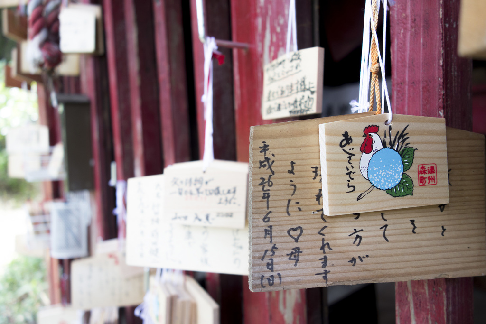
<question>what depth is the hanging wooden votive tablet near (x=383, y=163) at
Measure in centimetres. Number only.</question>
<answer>33.0</answer>
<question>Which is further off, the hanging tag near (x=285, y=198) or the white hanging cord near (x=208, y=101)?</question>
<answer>white hanging cord</answer>
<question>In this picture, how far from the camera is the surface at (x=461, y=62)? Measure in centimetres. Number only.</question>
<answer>39.5</answer>
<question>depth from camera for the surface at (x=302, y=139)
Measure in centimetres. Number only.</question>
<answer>33.7</answer>
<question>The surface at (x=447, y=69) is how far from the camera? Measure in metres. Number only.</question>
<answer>0.386</answer>
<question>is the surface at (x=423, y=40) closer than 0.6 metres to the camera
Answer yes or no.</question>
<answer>Yes.</answer>
